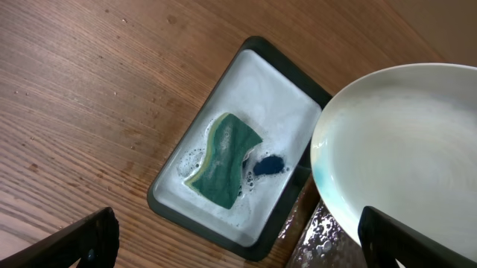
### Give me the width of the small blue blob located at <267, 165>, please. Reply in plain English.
The small blue blob located at <267, 165>: about 28 millimeters.

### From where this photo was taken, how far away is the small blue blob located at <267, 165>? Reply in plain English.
The camera is 371 millimeters from the small blue blob located at <267, 165>.

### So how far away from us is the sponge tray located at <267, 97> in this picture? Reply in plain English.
About 372 millimeters.

